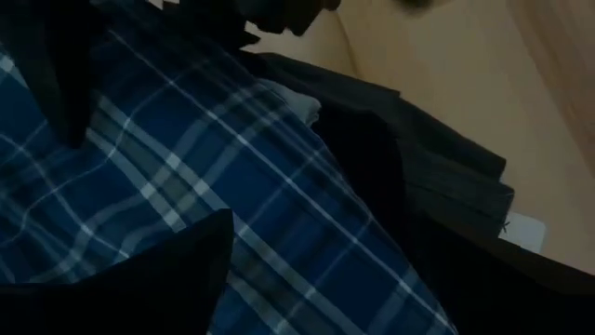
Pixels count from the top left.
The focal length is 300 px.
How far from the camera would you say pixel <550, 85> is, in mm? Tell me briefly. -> Pixel <550, 85> sits 207 millimetres from the camera.
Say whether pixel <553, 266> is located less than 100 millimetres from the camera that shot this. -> yes
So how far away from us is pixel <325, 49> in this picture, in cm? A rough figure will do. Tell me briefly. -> The z-distance from the camera to pixel <325, 49> is 25 centimetres.
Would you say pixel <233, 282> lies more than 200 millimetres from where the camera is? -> no
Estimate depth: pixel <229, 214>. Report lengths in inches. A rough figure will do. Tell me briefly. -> Seen from the camera, pixel <229, 214> lies at a depth of 4 inches.
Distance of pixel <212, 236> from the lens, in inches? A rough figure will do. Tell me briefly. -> From where the picture was taken, pixel <212, 236> is about 3 inches away.
